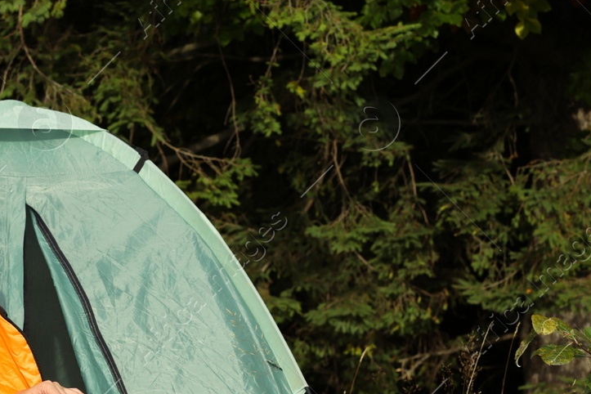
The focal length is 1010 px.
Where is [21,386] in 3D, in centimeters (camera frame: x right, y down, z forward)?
(-88, 61, 315)

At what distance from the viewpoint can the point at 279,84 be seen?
5541 mm

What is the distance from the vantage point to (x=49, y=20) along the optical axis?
548 centimetres

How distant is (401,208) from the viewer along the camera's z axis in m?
5.76

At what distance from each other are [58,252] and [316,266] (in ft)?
7.48

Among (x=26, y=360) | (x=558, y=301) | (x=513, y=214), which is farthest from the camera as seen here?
(x=513, y=214)

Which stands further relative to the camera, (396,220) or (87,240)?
(396,220)

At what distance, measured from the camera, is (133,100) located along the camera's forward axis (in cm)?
531

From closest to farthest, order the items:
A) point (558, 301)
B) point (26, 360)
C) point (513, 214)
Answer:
point (26, 360)
point (558, 301)
point (513, 214)

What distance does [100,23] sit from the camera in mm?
5721

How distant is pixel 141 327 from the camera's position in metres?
3.52

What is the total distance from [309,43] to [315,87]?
28 centimetres

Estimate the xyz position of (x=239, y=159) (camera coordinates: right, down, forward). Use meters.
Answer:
(-0.31, -0.20, 5.58)

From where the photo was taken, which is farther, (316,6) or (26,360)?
(316,6)

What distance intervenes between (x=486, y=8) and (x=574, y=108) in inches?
36.0

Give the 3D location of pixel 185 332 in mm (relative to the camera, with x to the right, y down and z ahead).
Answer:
(-385, 472, 3493)

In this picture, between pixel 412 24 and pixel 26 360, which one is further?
pixel 412 24

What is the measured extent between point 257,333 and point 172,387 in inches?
13.8

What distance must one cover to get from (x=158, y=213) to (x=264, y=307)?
0.50 metres

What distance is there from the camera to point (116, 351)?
3.52m

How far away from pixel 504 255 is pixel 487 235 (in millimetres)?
147

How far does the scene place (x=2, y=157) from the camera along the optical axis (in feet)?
11.8

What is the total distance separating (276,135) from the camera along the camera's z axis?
19.8ft
